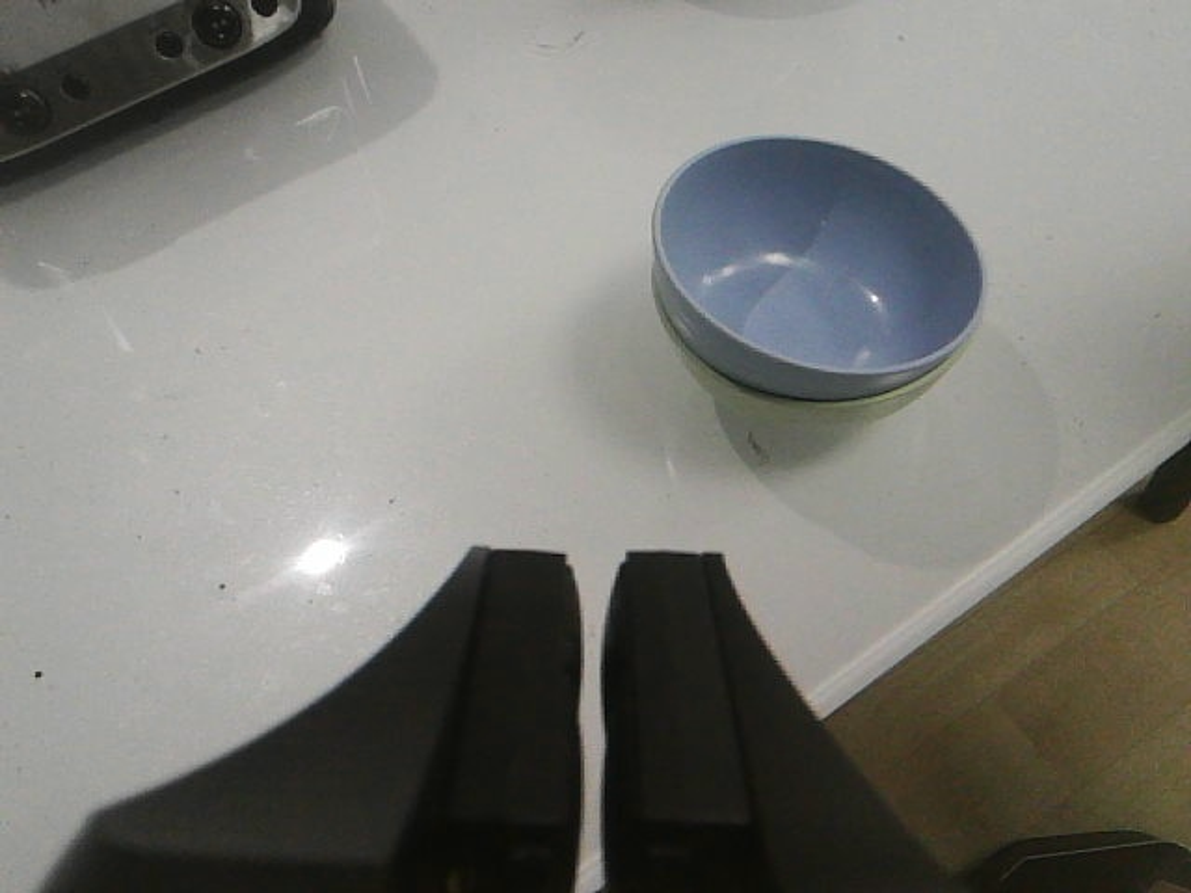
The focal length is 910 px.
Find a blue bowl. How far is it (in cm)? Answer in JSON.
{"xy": [816, 274], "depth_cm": 42.3}
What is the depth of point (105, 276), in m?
0.498
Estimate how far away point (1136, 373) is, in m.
0.403
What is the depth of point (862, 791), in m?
0.075
